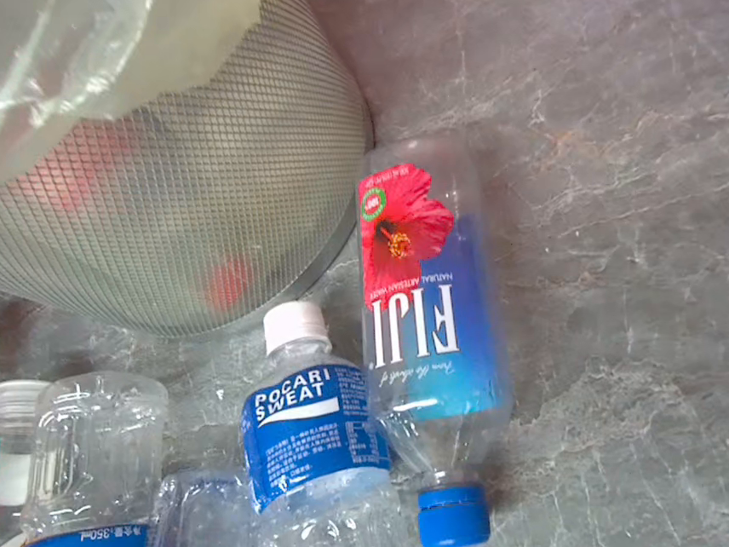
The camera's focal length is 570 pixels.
the point at column 122, row 176 depth value: 24.3 cm.
closer to viewer the point at column 353, row 130 vs the point at column 248, row 6: The point at column 248, row 6.
the point at column 220, row 135 distance to camera: 26.1 cm.
closer one (the point at column 335, row 269, the point at column 618, row 469): The point at column 618, row 469.
the point at column 548, row 158 z distance from camera: 32.0 cm.
